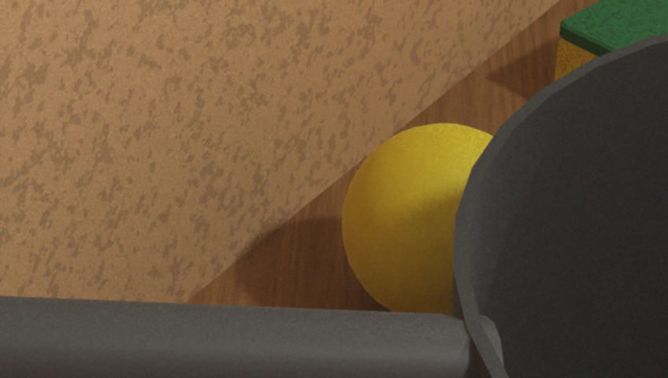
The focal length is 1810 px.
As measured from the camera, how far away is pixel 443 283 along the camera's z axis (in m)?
0.483

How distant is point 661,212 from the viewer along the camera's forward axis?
1.486ft

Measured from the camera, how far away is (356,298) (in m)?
0.524

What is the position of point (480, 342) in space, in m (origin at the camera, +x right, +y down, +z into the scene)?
(0.027, 0.029, 0.335)

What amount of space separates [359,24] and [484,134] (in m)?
0.068

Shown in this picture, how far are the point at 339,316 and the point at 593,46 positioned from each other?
27.4cm

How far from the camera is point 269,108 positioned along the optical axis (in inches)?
20.50

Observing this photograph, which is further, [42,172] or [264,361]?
[42,172]

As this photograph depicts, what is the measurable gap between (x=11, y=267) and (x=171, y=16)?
7.6cm

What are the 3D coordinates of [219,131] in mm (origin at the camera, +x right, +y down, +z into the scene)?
(-32, -16, 503)

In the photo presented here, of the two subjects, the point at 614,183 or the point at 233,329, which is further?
the point at 614,183

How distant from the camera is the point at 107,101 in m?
0.455

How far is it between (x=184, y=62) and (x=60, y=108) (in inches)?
1.89

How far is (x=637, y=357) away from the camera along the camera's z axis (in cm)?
48.0

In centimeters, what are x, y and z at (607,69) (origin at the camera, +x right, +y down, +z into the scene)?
(6.3, -2.7, 41.5)

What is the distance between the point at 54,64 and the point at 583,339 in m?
0.151

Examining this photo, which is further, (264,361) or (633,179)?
(633,179)

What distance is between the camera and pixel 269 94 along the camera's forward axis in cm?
51.8

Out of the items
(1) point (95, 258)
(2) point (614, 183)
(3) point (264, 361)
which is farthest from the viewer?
(1) point (95, 258)

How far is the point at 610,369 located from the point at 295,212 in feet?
0.404

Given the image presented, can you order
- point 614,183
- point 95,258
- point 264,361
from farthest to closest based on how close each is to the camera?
point 95,258 > point 614,183 > point 264,361

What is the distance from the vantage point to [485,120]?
600mm

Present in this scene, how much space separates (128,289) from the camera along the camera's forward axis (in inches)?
19.44
